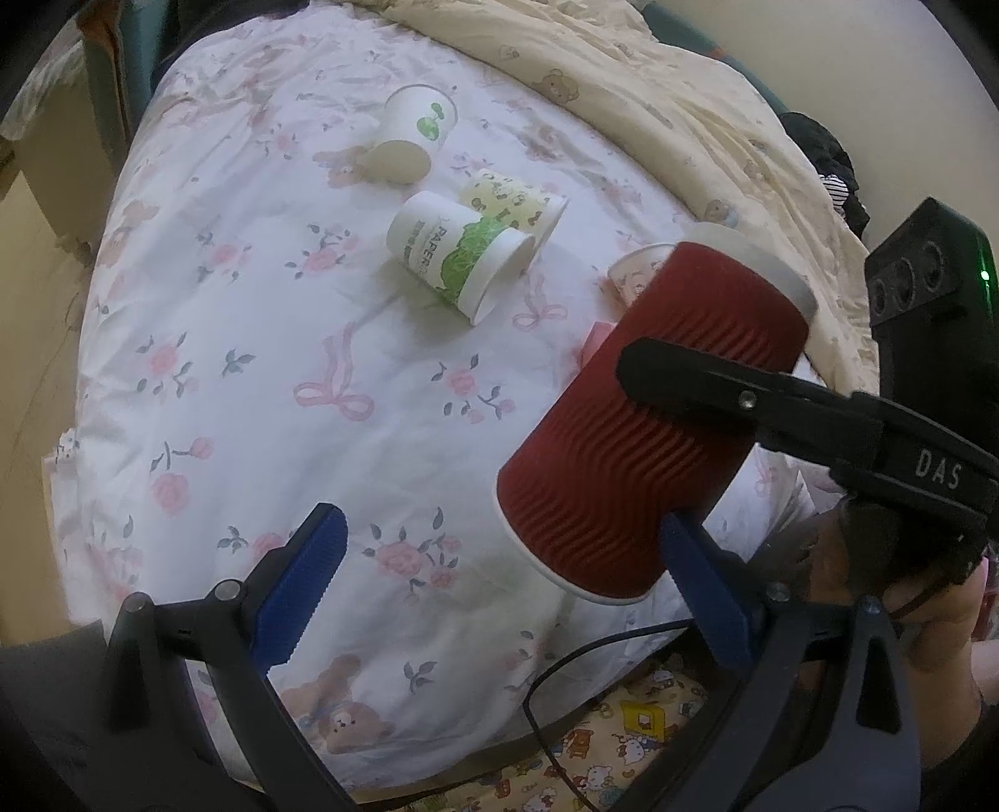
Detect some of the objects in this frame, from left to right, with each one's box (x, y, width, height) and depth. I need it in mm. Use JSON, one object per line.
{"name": "white green paper cup", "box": [364, 84, 93, 100], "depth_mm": 242}
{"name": "white green paper cup", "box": [386, 191, 148, 135], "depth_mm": 212}
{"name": "white green paper cup", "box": [460, 169, 108, 83], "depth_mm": 246}

